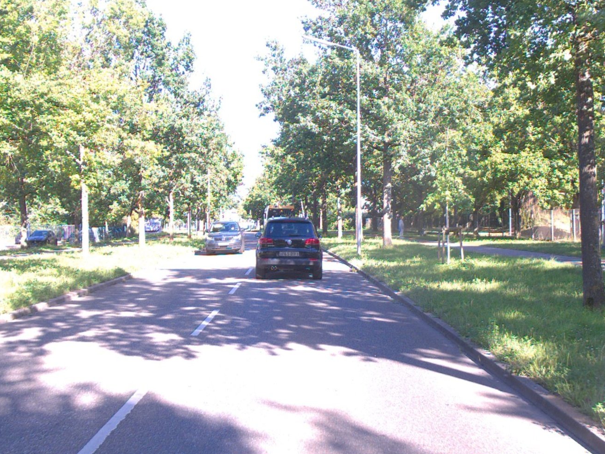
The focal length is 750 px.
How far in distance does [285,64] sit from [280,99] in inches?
67.1

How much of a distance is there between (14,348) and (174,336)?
2026 mm

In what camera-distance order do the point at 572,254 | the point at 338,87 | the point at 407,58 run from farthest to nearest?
the point at 338,87 > the point at 407,58 > the point at 572,254

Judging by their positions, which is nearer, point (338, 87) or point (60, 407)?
point (60, 407)

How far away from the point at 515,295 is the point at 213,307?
547cm

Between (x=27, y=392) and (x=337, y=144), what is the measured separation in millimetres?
33108

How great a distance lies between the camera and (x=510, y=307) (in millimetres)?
11405

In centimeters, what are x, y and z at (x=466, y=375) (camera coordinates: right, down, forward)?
(168, 145, 763)

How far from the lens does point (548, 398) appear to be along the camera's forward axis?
6.45 m

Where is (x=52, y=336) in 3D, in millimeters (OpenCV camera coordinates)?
(-3599, 1500, 10874)

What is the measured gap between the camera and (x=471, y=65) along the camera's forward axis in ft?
52.7

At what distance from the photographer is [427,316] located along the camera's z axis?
12.2m

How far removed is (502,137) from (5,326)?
118ft

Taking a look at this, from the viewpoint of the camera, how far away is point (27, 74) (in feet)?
60.7

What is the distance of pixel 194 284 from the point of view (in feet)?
63.1

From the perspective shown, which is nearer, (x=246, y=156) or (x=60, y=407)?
(x=60, y=407)

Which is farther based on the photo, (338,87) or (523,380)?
(338,87)

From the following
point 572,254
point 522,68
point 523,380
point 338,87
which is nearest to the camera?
point 523,380

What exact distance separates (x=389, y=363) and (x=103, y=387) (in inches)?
121

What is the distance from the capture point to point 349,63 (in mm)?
33164

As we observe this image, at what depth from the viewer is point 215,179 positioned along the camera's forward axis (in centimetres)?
5540

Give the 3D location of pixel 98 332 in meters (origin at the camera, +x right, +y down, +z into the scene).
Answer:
(-2.95, 1.46, 10.90)

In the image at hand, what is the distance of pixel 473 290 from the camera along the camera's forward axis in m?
13.9
